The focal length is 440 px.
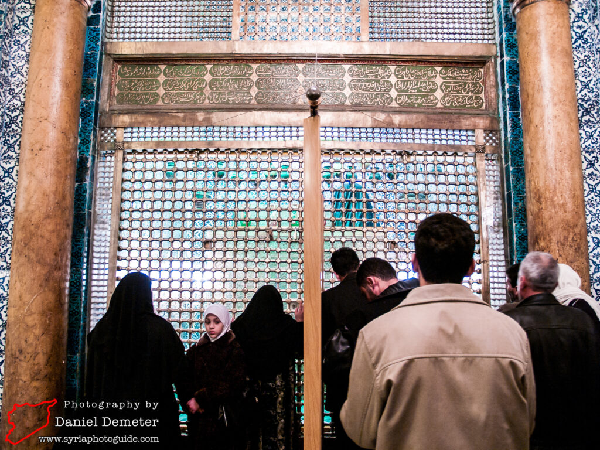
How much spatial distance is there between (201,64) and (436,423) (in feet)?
11.2

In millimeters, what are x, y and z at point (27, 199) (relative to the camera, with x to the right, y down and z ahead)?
(-1880, -176, 3018)

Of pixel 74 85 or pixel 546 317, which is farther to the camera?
pixel 74 85

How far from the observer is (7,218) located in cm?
329

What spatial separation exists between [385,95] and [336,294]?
1.92m

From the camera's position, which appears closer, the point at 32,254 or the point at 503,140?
the point at 32,254

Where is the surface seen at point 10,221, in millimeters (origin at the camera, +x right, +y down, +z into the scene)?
(-2176, -24, 3287)

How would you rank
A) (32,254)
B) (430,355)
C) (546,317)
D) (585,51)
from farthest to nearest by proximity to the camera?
(585,51) > (32,254) > (546,317) > (430,355)

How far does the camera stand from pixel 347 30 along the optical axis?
374 cm

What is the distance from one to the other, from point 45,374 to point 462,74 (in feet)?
12.7

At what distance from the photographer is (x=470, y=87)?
366cm

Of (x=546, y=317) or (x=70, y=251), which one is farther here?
(x=70, y=251)

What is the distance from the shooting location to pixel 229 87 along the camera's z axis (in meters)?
3.62

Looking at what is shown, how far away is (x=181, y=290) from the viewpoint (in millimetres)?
3340

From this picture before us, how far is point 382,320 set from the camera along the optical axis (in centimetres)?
112

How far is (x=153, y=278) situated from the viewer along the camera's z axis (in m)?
3.36

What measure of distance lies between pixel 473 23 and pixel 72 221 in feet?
11.9

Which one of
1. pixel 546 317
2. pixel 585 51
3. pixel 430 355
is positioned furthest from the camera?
pixel 585 51

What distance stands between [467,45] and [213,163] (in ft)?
7.62

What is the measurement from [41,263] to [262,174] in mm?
1683

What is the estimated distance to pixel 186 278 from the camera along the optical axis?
3350 millimetres

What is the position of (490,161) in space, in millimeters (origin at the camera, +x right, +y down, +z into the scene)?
(1539, -513, 3525)

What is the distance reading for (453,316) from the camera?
1070 mm
